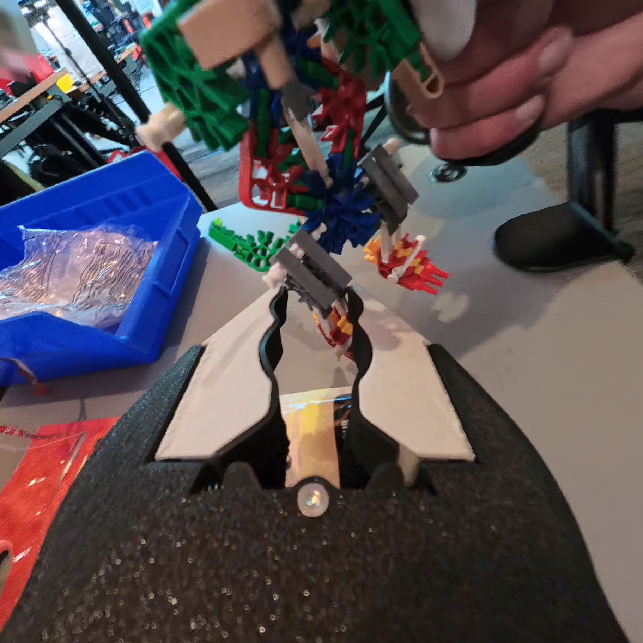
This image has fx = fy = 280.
Q1. The spot at pixel <454, 356> from the spot at pixel <82, 83>, distance, in cm? Format: JSON
A1. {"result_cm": 318}

Q2. How far back from the lens is the spot at pixel <82, 83>, in cm? Format: JSON
A2. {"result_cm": 206}

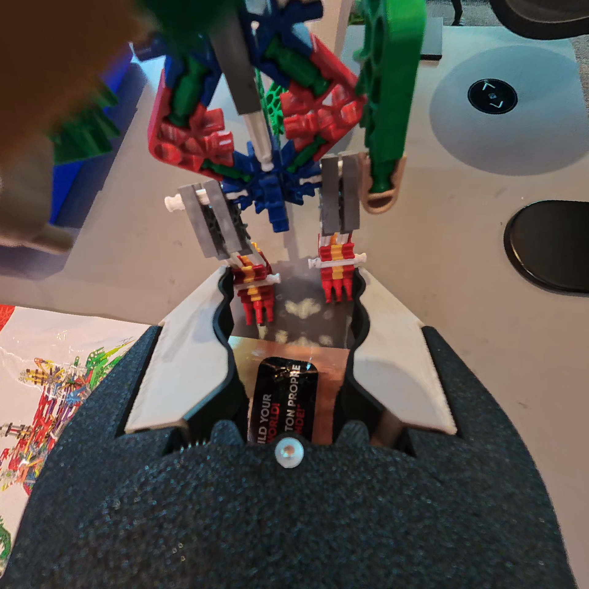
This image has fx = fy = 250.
Q3. The spot at pixel <544, 175> from the spot at pixel <583, 445>, distance, in cm? Format: JSON
A3. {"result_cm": 16}

Q4. How far back from the lens is the spot at pixel <520, 233>, in cm? Format: JSON
A4. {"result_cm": 15}

